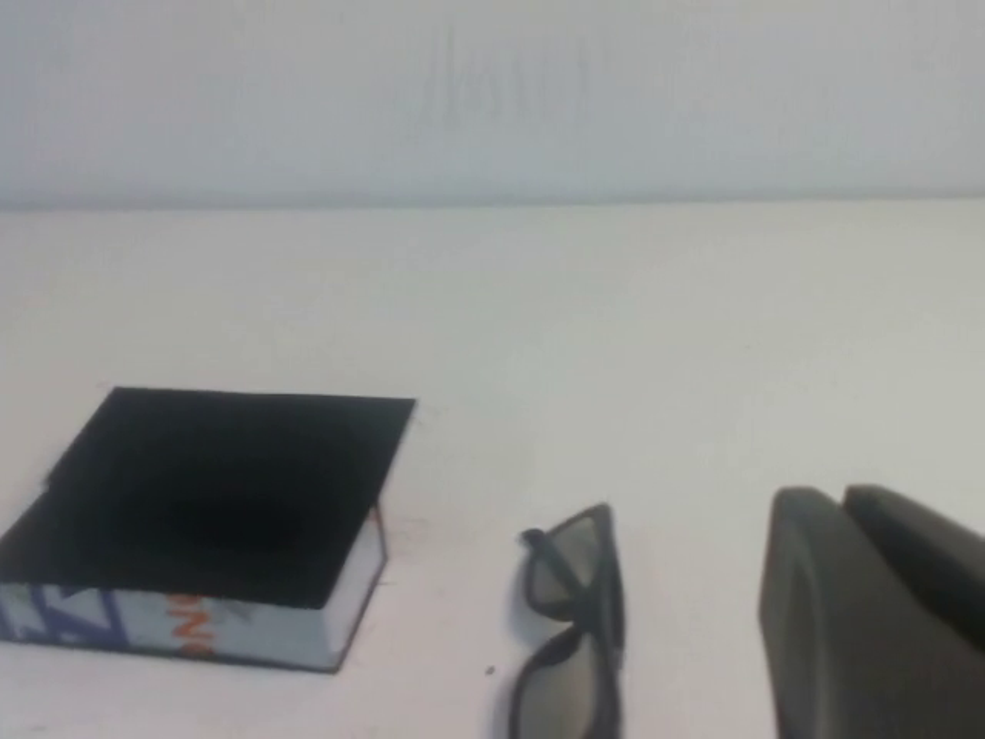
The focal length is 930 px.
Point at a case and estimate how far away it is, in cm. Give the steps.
Location: (214, 516)
Edges: (35, 503), (384, 537)
Span in pixels = √((384 - 35)² + (537 - 503)²) = 351 px
True span ≈ 16.5 cm
Depth = focal length × true span / span in pixels = 930 × 16.5 / 351 = 43.7 cm
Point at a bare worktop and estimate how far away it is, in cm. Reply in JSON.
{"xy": [694, 341], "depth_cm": 58.1}
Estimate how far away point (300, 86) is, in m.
0.73
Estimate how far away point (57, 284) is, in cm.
73.7
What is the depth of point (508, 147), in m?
0.73
